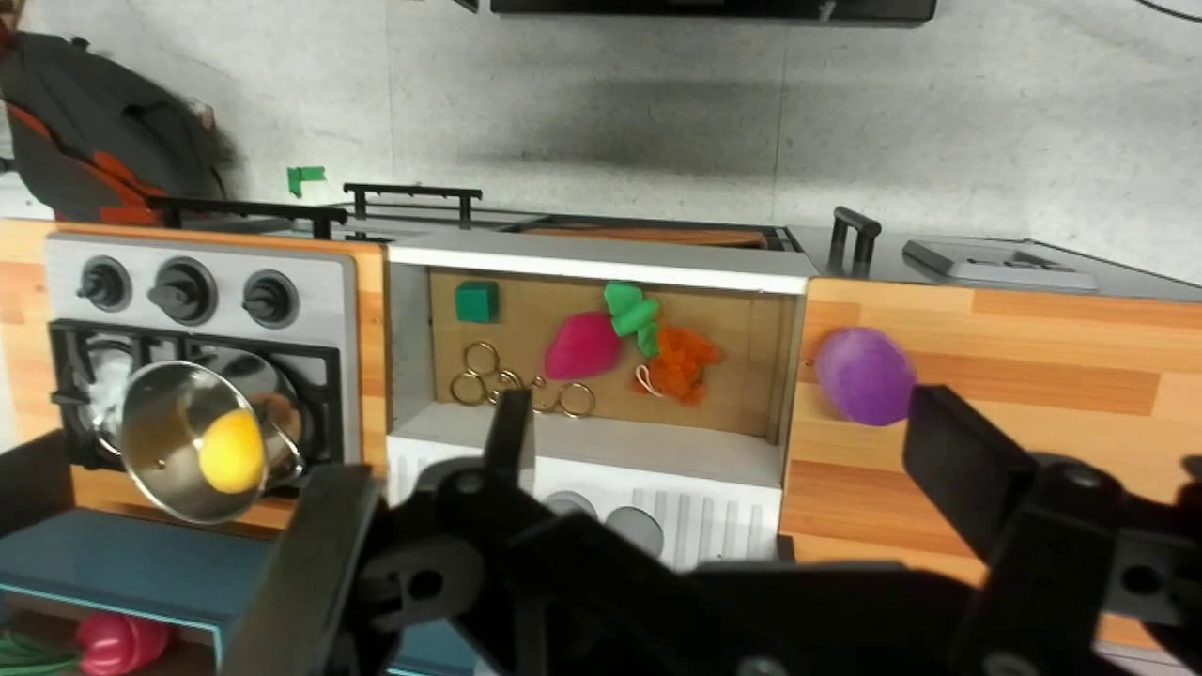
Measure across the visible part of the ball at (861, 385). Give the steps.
Actual size ≈ 6.3 cm
Opposite edges: (852, 421), (875, 330)
Apparent size = sqrt((875 - 852)^2 + (421 - 330)^2) = 94 px
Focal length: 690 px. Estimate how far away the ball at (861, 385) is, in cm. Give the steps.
Depth = focal length * actual size / apparent size = 690 * 6.3 / 94 = 46.2 cm
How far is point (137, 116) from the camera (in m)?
1.13
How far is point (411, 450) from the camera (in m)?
0.59
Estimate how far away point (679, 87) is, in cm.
103.1
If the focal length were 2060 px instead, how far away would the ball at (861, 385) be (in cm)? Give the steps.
Depth = focal length * actual size / apparent size = 2060 * 6.3 / 94 = 138.1 cm
